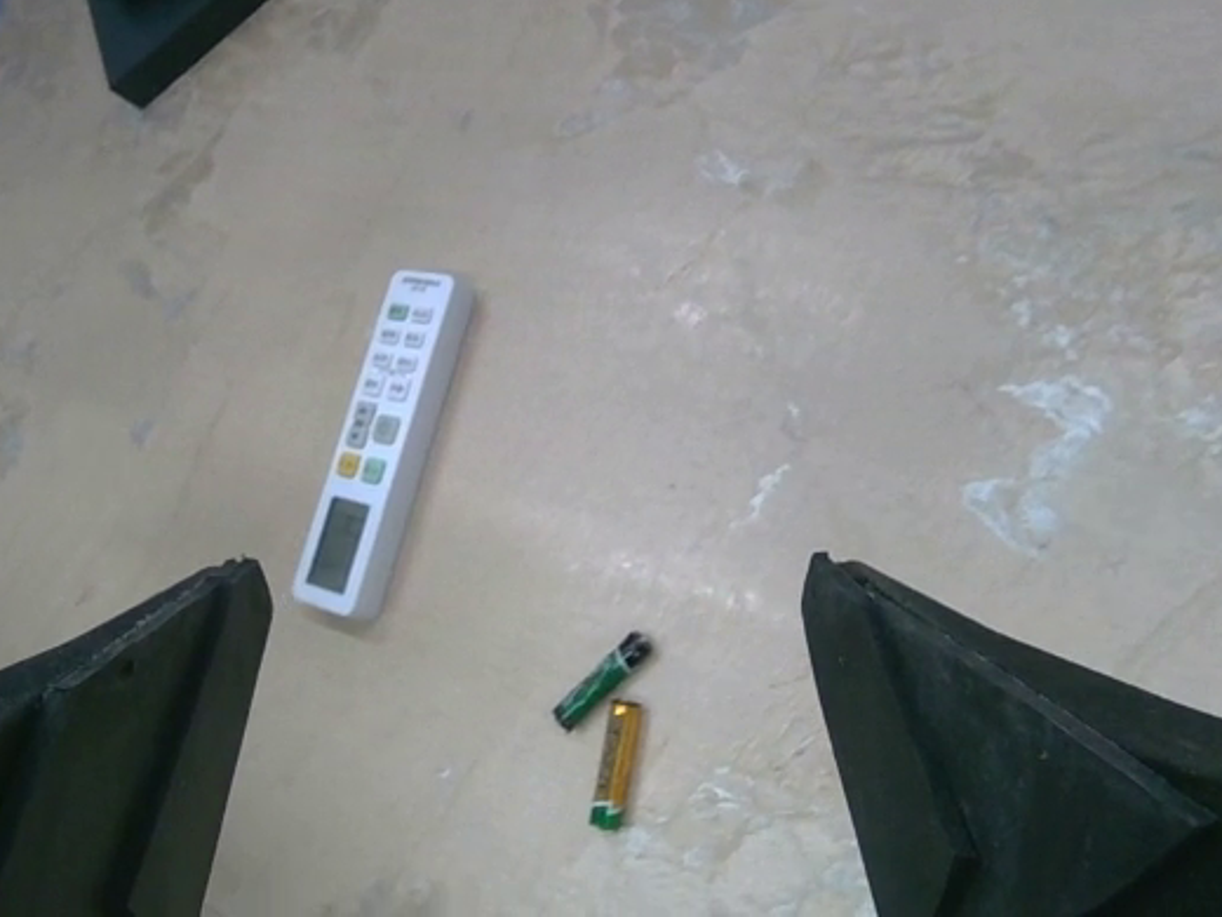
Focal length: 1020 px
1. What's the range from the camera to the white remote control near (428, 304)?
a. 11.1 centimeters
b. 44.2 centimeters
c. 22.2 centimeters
b. 44.2 centimeters
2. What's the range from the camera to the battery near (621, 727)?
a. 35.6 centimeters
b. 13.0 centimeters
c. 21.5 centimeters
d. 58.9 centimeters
a. 35.6 centimeters
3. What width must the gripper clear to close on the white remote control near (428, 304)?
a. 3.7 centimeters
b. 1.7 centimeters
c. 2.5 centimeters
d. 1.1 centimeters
a. 3.7 centimeters
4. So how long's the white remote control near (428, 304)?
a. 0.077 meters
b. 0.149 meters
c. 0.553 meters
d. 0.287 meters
b. 0.149 meters
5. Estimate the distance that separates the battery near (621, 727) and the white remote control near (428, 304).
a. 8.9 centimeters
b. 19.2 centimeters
b. 19.2 centimeters
